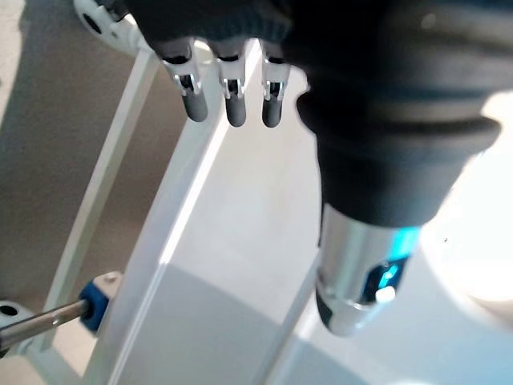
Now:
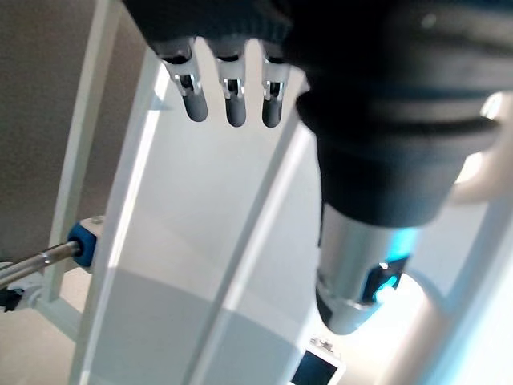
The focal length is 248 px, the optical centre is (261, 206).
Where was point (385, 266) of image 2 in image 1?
on the gripper
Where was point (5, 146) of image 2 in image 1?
[24, 187]
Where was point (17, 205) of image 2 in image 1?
[24, 245]
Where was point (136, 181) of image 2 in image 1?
[166, 258]
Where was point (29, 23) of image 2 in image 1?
[69, 77]
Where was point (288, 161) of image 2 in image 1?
hidden
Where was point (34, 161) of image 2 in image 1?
[50, 202]
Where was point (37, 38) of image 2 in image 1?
[74, 91]
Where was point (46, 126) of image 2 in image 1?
[68, 169]
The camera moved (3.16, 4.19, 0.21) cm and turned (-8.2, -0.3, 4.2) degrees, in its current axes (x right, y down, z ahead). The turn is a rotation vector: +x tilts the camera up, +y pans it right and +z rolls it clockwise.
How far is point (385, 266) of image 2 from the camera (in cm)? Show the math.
Same point in image 1: it moves with the camera, so can't triangulate
Estimated depth ≈ 7.2 cm
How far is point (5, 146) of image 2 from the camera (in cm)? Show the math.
Same point in image 1: (24, 187)
Lens distortion: small
Corrected for the turn = (24, 187) rotated by (8.2, 0.3, -4.2) degrees = (21, 169)
Disparity in y = 169 − 146 = 23 px
Pixels from centre = 169 − 206 = -37 px
Depth = (focal length × move down − pixels from centre × move ahead) ÷ disparity = (248 × 4.19 − (-37) × 0.21) ÷ 23 = (1039.12 − (-7.77)) ÷ 23 = 1046.89 ÷ 23 = 45.5 cm
